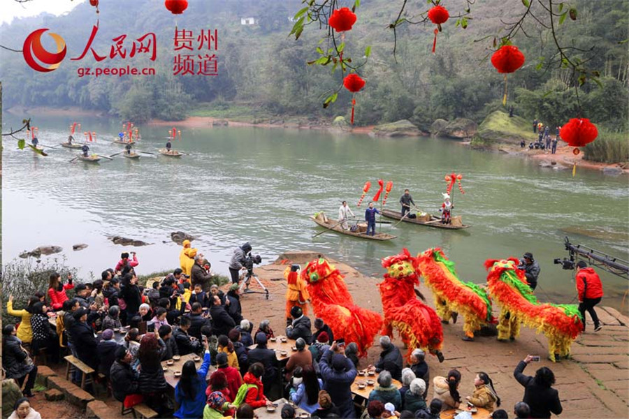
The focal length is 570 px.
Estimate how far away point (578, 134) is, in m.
4.211
